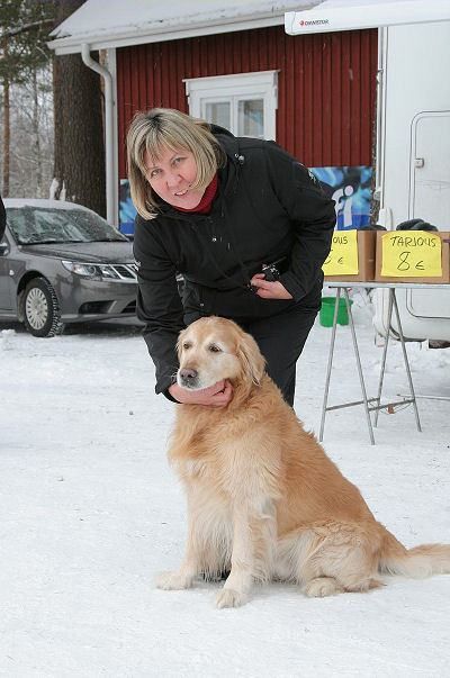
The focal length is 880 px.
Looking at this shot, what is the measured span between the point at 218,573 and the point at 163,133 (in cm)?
170

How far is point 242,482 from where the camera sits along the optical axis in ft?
10.5

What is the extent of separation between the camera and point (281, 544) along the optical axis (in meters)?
3.29

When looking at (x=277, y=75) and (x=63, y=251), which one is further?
(x=277, y=75)

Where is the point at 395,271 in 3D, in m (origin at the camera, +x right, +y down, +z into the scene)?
(1.12, -0.44, 5.82)

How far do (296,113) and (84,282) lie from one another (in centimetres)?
560

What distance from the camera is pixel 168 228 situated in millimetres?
3453

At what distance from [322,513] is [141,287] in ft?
3.84

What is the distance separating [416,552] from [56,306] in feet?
25.4

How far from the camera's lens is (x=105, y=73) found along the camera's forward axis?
15609 millimetres

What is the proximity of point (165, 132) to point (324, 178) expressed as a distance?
11189mm

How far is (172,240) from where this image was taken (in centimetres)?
347

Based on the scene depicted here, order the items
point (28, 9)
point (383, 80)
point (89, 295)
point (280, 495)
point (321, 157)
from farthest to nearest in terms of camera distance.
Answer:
point (28, 9)
point (321, 157)
point (89, 295)
point (383, 80)
point (280, 495)

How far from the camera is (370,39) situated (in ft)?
43.9

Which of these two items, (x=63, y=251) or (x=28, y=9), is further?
(x=28, y=9)

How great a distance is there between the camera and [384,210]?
6.77 metres

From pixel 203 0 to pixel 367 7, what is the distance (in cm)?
947

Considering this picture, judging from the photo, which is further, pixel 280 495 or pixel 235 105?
pixel 235 105

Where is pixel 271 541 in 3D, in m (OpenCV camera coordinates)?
(0.17, 0.75, 3.26)

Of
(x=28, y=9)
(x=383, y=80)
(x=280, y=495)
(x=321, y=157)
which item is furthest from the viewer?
(x=28, y=9)

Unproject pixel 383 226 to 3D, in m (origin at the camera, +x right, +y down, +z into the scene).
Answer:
(1.16, -0.83, 6.50)

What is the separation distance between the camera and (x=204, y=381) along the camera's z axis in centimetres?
315

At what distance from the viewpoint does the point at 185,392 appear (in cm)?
327
